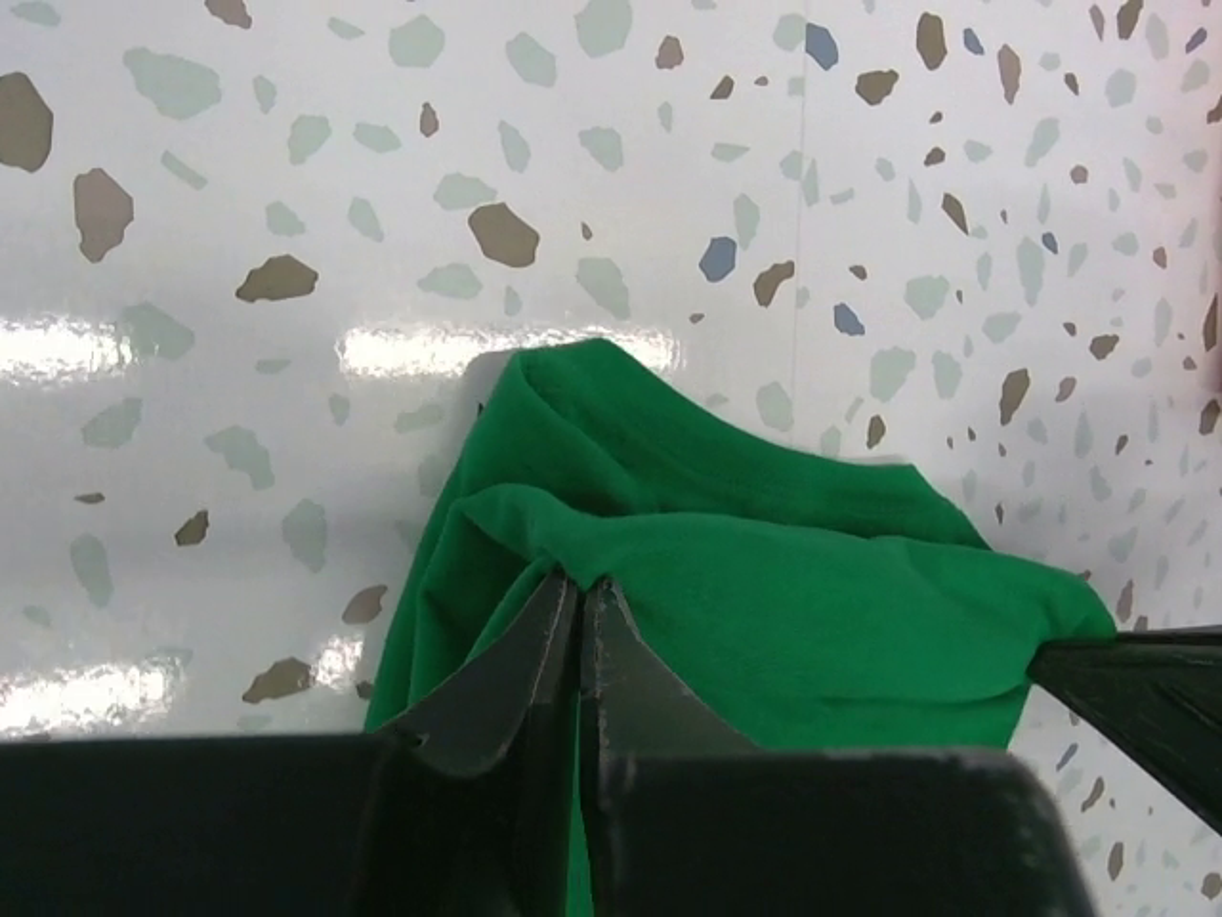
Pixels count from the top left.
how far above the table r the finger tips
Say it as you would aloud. Eight centimetres
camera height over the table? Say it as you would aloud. Twenty-one centimetres
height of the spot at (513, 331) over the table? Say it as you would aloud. Zero centimetres
